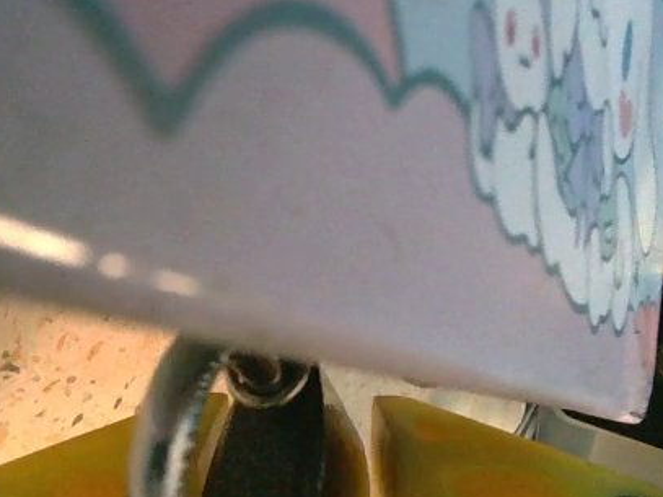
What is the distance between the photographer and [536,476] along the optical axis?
0.07 metres

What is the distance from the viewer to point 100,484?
72 mm

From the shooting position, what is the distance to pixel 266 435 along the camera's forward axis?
77 millimetres

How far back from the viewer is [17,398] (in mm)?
105

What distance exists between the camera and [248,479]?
7.5 centimetres

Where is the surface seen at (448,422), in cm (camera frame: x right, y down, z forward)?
(1.5, 2.2, 8.3)

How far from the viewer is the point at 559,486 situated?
0.231ft

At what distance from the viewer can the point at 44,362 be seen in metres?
0.11

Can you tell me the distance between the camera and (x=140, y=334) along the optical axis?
131 mm

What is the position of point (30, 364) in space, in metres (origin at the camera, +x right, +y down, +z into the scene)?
(-0.051, 0.020, 0.106)

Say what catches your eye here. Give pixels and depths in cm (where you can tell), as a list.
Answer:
- little padlock (258, 484): 7.5 cm
- tin (259, 15)
